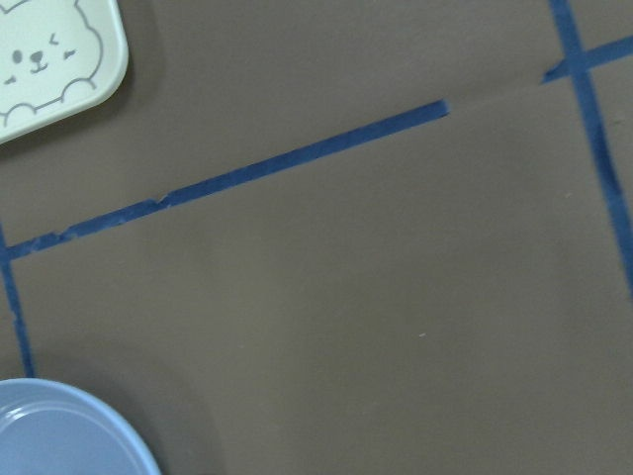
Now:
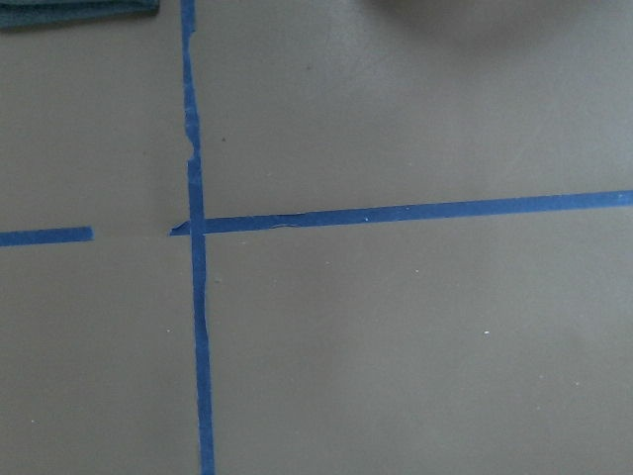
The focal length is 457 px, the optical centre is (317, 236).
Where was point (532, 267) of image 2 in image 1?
out of view
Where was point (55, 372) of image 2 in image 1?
[437, 273]
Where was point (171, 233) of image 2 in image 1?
[544, 79]
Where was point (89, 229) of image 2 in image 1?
[441, 102]
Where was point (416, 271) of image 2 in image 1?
out of view
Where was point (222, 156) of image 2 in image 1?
out of view
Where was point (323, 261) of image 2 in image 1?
out of view
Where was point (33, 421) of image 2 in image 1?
[422, 333]
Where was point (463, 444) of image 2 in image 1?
out of view
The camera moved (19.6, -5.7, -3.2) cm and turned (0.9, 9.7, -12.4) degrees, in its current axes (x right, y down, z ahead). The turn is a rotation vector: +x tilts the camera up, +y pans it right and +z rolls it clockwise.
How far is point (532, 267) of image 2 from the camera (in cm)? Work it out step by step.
In image 1: out of view, so can't triangulate
Depth ≈ 29.8 cm
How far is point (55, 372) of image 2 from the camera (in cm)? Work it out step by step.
In image 1: (437, 273)
Lens distortion: small
With the camera's turn undone = (437, 273) rotated by (-0.9, -9.7, 12.4) degrees = (347, 295)
Disparity in x = 347 - 55 = 292 px
Pixels from centre = 347 - 317 = 30 px
Depth = (focal length · move right - pixels from centre · move ahead) / disparity = (457 · 19.6 - 30 · (-3.2)) / 292 = (8957.2 - (-96)) / 292 = 9053.2 / 292 = 31.0 cm
